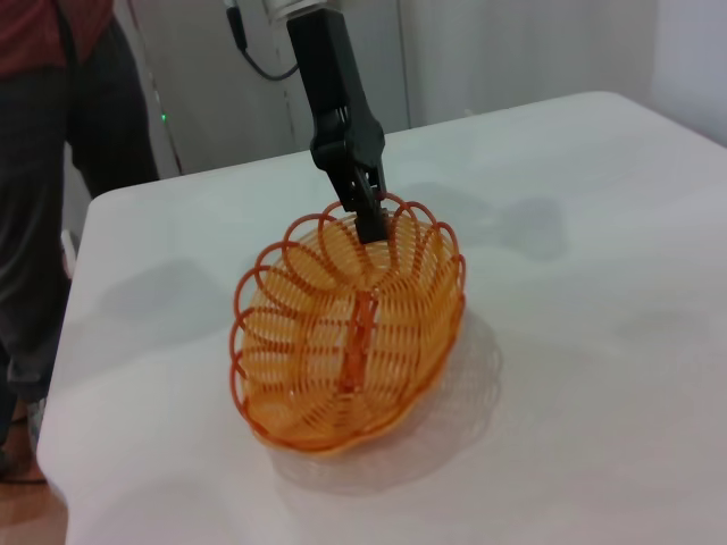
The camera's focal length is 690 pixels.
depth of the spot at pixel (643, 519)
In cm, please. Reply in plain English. The spot at pixel (643, 519) is at a depth of 33.6 centimeters.
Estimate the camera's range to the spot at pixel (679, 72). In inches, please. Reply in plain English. The spot at pixel (679, 72) appears at a camera distance of 30.5 inches.
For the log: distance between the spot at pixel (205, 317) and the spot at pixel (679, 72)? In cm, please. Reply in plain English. The distance of the spot at pixel (205, 317) from the spot at pixel (679, 72) is about 59.5 centimeters.
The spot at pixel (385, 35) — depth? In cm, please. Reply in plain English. The camera sees the spot at pixel (385, 35) at a depth of 181.0 centimeters.
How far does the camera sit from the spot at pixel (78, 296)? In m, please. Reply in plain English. From where the picture was taken, the spot at pixel (78, 296) is about 0.547 meters away.
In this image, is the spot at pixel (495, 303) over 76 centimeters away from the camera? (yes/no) No.
